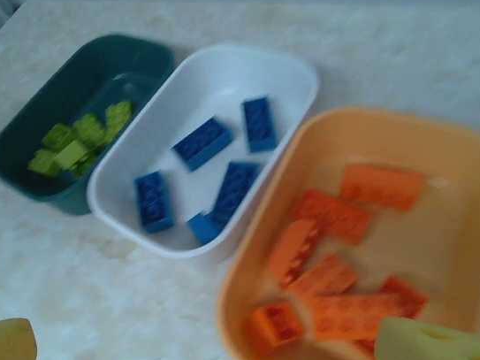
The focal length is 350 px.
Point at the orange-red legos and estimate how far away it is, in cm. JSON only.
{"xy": [331, 271], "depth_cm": 29.3}
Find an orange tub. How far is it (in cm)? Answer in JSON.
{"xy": [380, 117], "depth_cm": 30.3}
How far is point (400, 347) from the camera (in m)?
0.08
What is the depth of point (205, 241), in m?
0.32
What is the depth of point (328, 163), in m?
0.36
